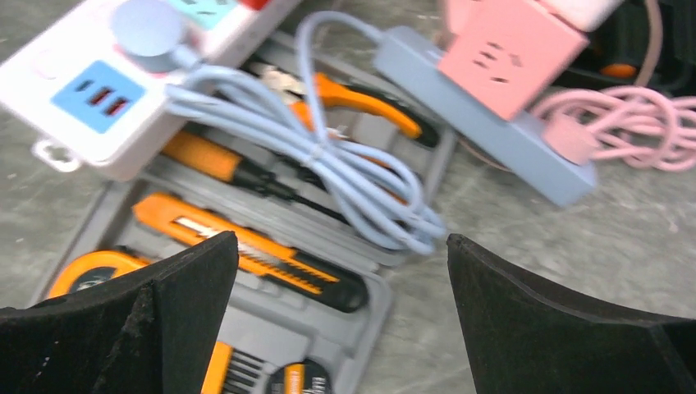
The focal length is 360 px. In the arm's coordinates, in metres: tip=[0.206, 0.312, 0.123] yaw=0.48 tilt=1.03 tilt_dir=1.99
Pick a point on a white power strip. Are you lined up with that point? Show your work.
White power strip: pixel (75, 89)
Spot straight below the gripper: (333, 244)
Gap right in the picture: about -0.138 m
Gap up in the picture: about 0.079 m
Picture right, in the arm's axes = (cos(yaw), sin(yaw)) = (cos(0.48), sin(0.48)) = (0.887, 0.462)
Picture up, in the arm's axes = (-sin(yaw), cos(yaw)) = (-0.462, 0.887)
Move = gap right * picture right + gap up * picture up = -0.138 * (0.887, 0.462) + 0.079 * (-0.462, 0.887) = (-0.159, 0.006) m
Goal = tip + move = (0.206, 0.312) + (-0.159, 0.006) = (0.047, 0.318) m
Length of the move = sqrt((-0.159)^2 + 0.006^2) = 0.159 m
Lined up (within 0.02 m)? 0.159 >= 0.02, so no
